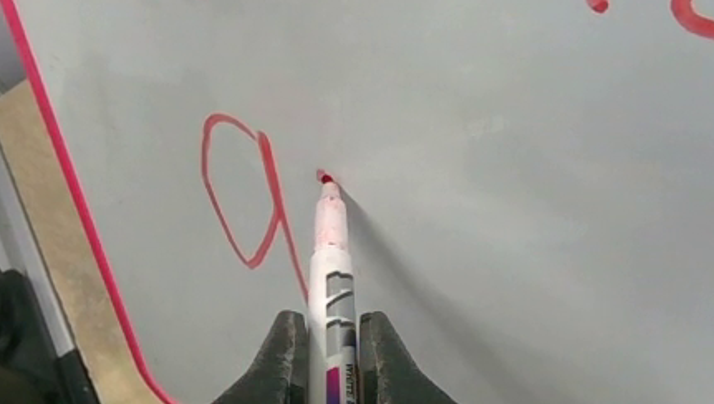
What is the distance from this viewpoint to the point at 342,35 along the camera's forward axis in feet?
0.525

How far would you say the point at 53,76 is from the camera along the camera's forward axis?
0.228 metres

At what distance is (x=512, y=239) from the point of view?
16.4 centimetres

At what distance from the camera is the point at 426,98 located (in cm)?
15.7

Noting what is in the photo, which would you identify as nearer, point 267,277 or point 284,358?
point 284,358

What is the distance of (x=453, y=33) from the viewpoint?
0.479 feet

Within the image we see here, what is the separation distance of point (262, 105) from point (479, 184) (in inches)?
2.36

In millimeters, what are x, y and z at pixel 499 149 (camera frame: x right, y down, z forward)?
(30, -11, 154)

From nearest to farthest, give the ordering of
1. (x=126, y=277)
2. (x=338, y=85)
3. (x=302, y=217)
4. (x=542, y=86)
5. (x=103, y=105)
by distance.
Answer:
(x=542, y=86)
(x=338, y=85)
(x=302, y=217)
(x=103, y=105)
(x=126, y=277)

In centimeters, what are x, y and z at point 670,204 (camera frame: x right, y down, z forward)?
(6.1, 0.1, 14.1)

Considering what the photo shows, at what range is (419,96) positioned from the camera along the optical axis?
157 millimetres

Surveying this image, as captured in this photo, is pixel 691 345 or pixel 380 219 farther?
pixel 380 219

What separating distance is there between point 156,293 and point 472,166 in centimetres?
16.0

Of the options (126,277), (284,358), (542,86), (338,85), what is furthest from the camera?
(126,277)

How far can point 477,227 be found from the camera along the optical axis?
0.168 meters

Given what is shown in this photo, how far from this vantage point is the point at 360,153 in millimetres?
175

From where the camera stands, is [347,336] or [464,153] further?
[464,153]

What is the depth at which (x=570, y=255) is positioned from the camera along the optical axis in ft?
0.520

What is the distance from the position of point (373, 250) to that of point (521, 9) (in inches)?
3.01

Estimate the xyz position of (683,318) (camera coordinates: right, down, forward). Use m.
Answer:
(0.069, 0.025, 0.152)

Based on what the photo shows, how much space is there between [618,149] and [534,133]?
1.7 centimetres

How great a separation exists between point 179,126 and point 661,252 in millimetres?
133

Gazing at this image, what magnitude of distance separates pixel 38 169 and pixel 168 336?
0.223 m
